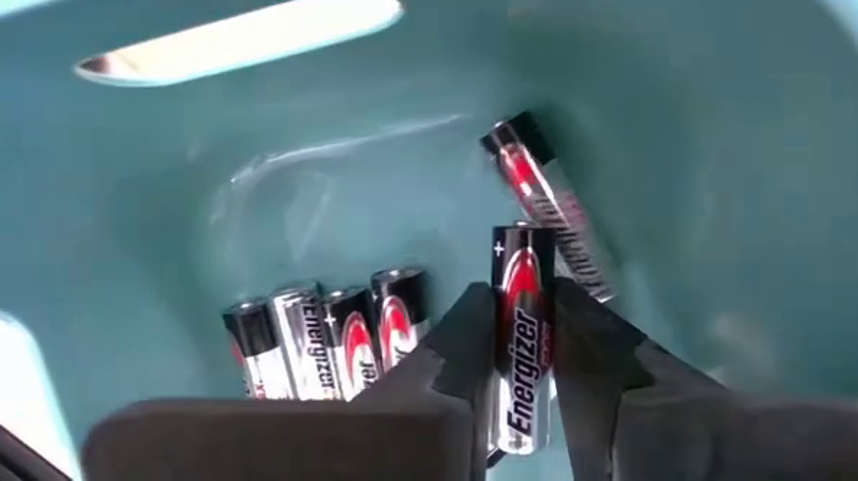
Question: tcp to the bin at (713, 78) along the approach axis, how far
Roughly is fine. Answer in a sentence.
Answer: Ignoring sideways offset, the bin at (713, 78) is ahead of the fingertips along the gripper's pointing direction by 1 in.

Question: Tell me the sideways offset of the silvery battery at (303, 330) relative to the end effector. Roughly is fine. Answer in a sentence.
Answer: The lateral offset of the silvery battery at (303, 330) from the gripper fingertips is 2 in left.

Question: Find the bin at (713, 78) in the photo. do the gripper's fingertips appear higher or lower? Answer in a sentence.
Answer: In the photo, the gripper's fingertips appear lower than the bin at (713, 78).

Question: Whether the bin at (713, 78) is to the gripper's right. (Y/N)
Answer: Y

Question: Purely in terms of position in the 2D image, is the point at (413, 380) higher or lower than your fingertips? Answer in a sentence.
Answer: In the 2D image, the point at (413, 380) appears lower than the fingertips.

